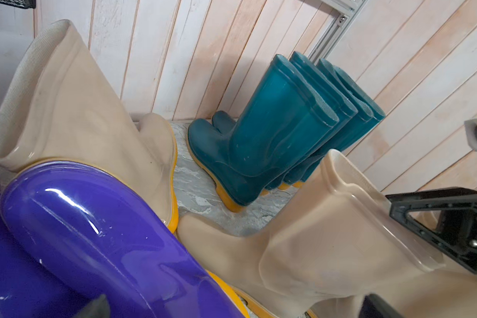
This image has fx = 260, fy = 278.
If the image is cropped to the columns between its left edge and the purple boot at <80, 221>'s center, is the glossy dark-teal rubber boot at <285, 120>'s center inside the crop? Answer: no
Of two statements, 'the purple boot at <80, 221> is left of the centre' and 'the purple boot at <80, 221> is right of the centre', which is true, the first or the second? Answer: the first
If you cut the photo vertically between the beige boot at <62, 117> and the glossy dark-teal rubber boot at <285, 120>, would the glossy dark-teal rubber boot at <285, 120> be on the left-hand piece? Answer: no
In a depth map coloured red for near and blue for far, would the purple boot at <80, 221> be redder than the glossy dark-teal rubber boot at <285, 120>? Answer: yes
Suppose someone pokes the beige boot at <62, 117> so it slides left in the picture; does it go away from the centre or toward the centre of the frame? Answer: away from the centre
